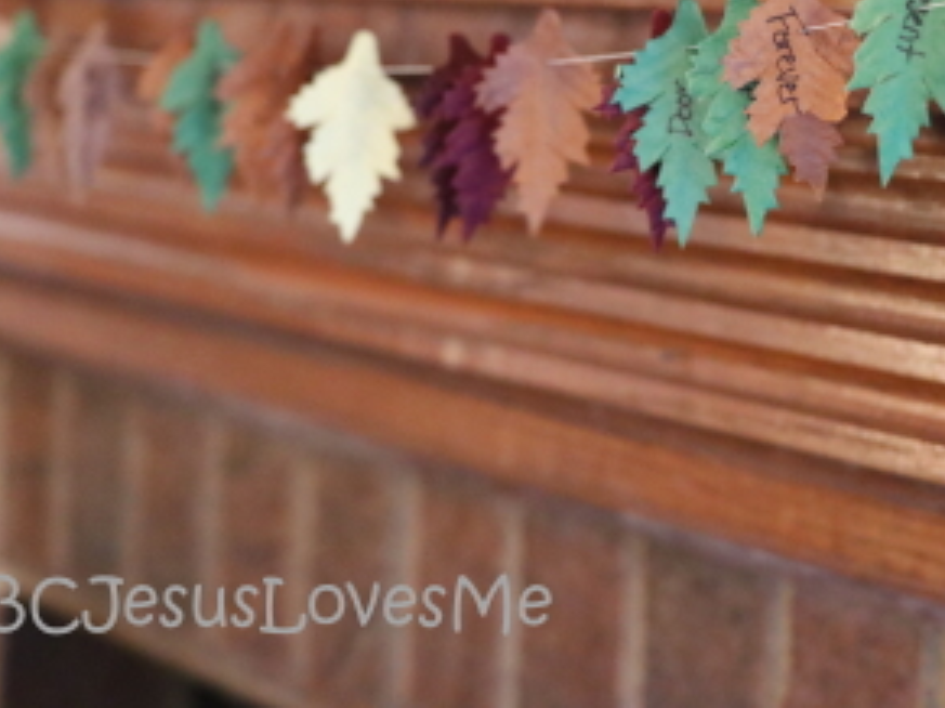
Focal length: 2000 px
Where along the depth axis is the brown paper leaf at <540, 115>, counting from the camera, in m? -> About 1.083 meters.
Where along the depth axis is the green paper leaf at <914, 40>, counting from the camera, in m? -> About 0.922 meters.
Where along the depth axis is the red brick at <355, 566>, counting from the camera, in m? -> About 1.432 meters.
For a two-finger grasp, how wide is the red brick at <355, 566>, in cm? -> About 6.3 centimeters.
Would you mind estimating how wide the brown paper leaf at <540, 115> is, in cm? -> About 5.7 centimeters.
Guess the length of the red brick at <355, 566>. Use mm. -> About 175 millimeters.
